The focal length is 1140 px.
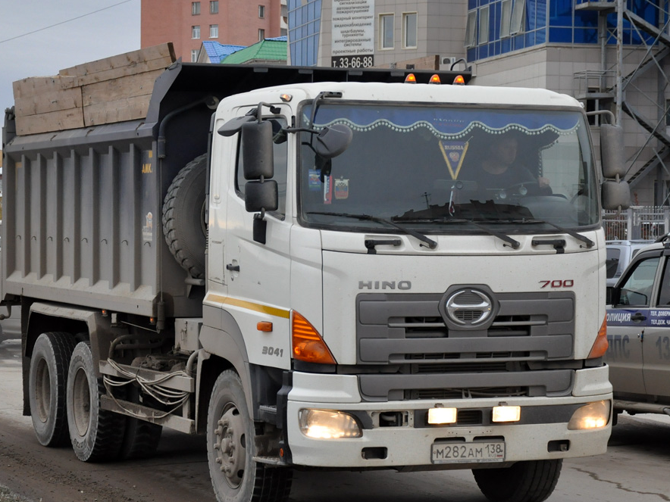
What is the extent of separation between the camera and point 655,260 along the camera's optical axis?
10806mm

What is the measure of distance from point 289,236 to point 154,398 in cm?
276

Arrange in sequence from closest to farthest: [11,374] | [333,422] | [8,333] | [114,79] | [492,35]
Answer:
[333,422]
[114,79]
[11,374]
[8,333]
[492,35]

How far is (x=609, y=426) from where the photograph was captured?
23.7ft

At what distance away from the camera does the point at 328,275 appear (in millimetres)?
6629

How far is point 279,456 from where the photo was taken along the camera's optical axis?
22.8 ft

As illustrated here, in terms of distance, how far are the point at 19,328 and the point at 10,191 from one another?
28.1 ft

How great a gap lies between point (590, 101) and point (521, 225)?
37.6 m

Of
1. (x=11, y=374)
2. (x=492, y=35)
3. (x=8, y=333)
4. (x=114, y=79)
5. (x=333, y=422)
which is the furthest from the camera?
(x=492, y=35)

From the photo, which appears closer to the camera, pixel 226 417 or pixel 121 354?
pixel 226 417

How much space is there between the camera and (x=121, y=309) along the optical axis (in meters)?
9.49

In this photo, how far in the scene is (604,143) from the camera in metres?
7.62

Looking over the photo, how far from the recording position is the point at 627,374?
1088 cm

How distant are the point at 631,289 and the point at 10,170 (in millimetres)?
6558

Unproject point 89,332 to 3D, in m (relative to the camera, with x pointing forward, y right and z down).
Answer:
(10.04, -2.15, 0.72)

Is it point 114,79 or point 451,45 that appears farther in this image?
point 451,45

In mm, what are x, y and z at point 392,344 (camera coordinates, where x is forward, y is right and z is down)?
(6623, 335, 544)

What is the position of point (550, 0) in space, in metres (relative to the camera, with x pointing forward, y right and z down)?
(42.20, 7.95, -9.25)

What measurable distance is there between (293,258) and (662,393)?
5004mm

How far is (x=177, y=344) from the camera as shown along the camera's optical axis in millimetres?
8895

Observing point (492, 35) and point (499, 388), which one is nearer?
point (499, 388)

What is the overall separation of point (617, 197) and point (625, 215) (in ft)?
70.7

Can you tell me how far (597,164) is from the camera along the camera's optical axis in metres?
7.47
